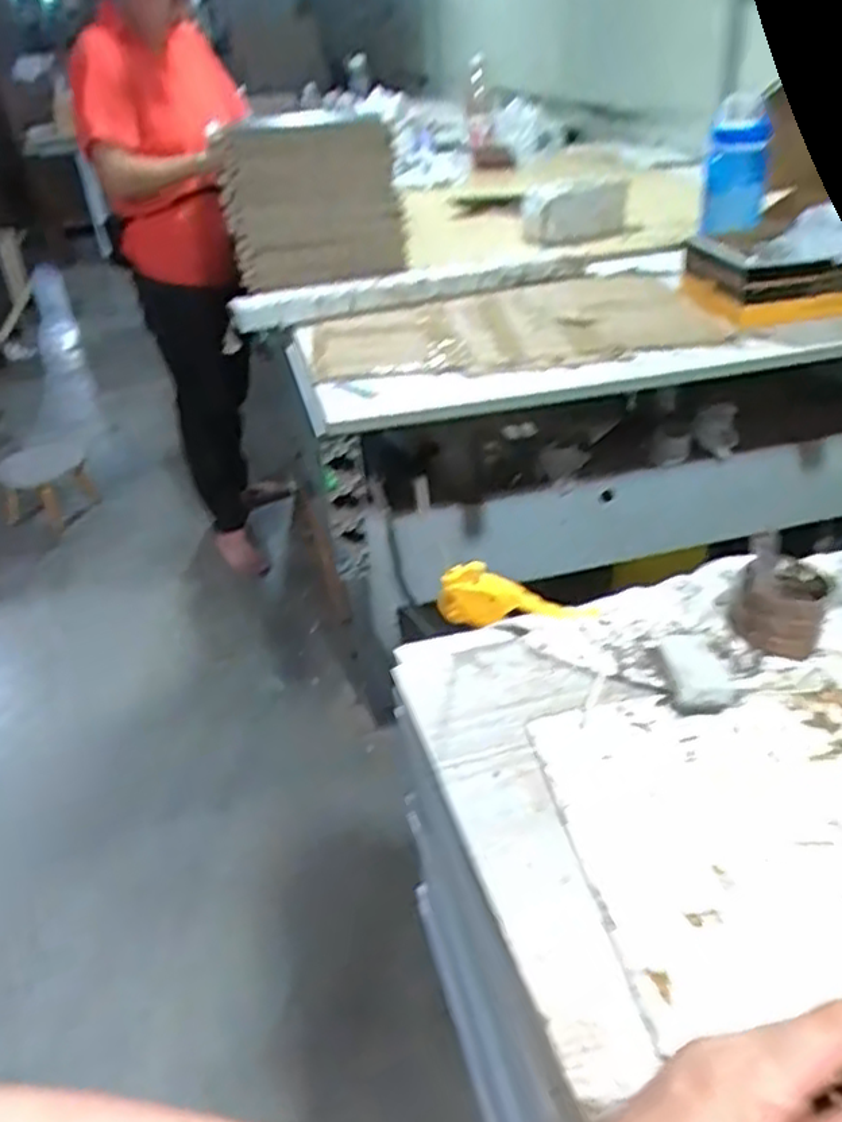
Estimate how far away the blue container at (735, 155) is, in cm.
135.4
